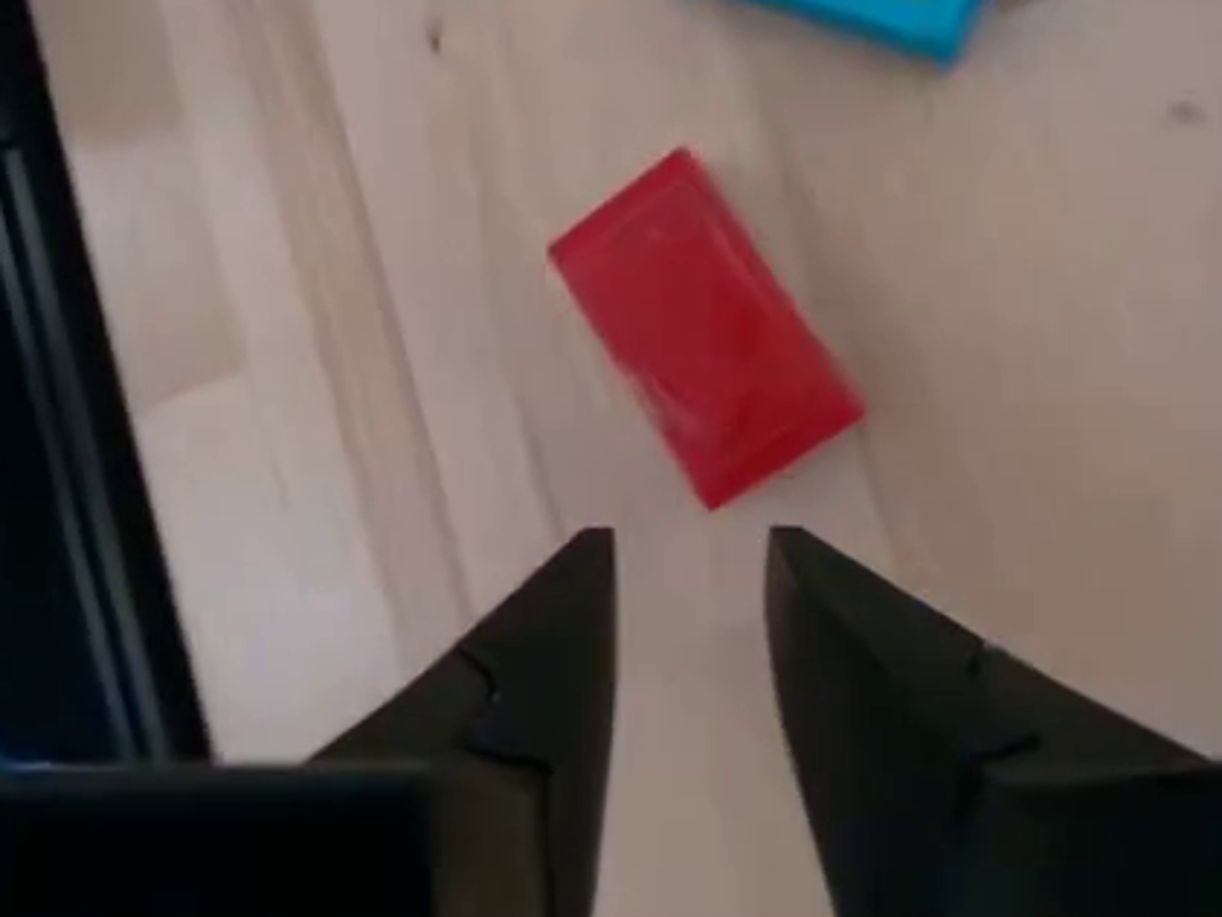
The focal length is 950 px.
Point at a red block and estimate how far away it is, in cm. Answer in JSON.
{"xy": [703, 329], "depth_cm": 17.6}
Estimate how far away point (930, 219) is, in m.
0.177
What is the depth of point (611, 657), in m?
0.090
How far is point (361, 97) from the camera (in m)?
0.225
